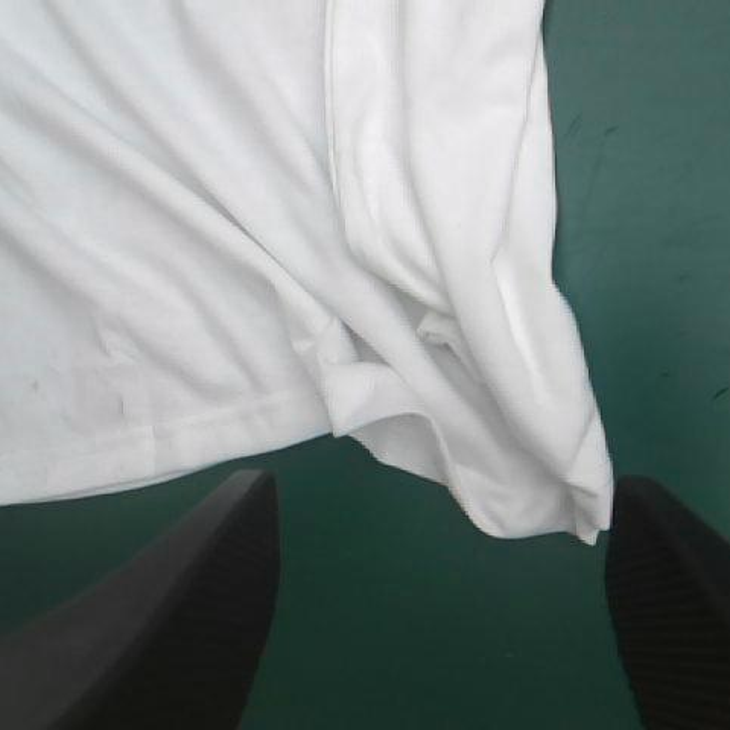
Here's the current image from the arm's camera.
shift to point the jaws at the cloth at [251, 227]: left: 74 mm, up: 6 mm
fingertips to the cloth at [251, 227] along approach axis: 190 mm
